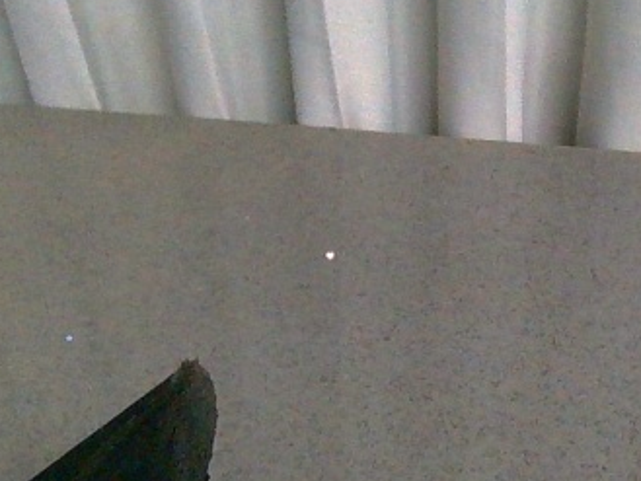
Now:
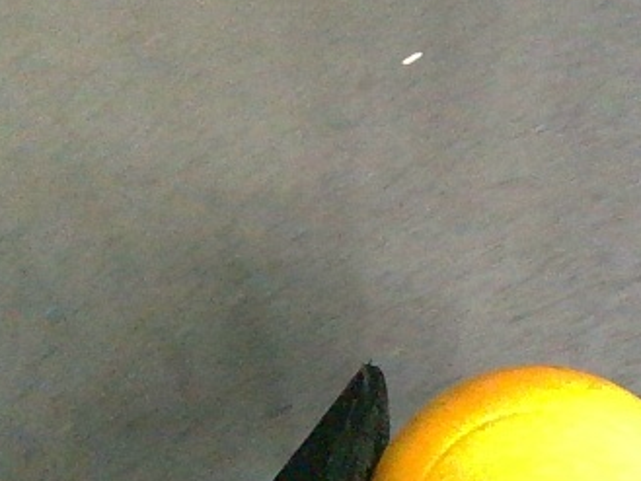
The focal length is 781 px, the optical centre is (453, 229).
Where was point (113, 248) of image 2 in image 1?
[5, 341]
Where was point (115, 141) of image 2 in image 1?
[19, 278]
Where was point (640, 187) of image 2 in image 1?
[394, 290]
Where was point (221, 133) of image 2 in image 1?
[98, 271]
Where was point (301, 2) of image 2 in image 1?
[174, 192]
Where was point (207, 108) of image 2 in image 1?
[91, 257]
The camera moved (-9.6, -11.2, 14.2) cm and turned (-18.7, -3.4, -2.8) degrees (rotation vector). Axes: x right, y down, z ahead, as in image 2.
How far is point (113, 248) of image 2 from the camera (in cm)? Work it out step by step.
In image 1: (5, 341)
Lens distortion: small
Without the rotation = (5, 341) rotated by (18.7, 3.4, 2.8) degrees = (62, 64)
Disparity in y = 64 - 248 = -184 px
Pixels from centre = 64 - 229 = -165 px
Depth = (focal length × move down - pixels from centre × move ahead) / disparity = (781 × (-11.2) - (-165) × 14.2) / (-184) = (-8747.2 - (-2343)) / (-184) = -6404.2 / (-184) = 34.8 cm
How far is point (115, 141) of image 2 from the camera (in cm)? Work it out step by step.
In image 1: (19, 278)
Lens distortion: small
Without the rotation = (19, 278) rotated by (18.7, 3.4, 2.8) degrees = (68, 0)
Disparity in y = 0 - 141 = -141 px
Pixels from centre = 0 - 229 = -229 px
Depth = (focal length × move down - pixels from centre × move ahead) / disparity = (781 × (-11.2) - (-229) × 14.2) / (-141) = (-8747.2 - (-3251.8)) / (-141) = -5495.4 / (-141) = 39.0 cm
